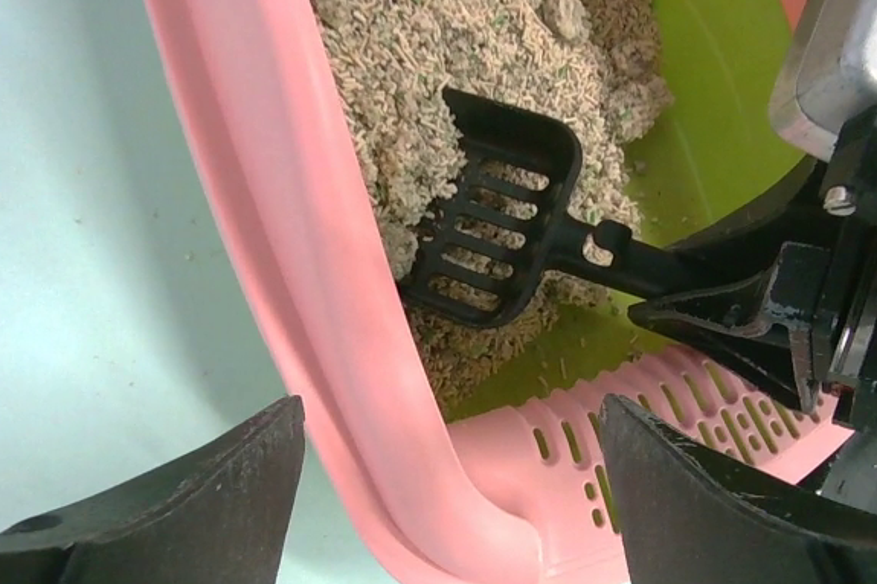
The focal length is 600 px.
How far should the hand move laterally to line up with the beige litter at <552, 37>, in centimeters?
5.1 centimeters right, roughly.

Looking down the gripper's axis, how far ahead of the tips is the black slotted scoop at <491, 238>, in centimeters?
Around 13.2 centimeters to go.

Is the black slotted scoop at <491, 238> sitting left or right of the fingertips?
Right, I think.

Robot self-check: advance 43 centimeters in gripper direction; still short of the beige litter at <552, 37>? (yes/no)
No

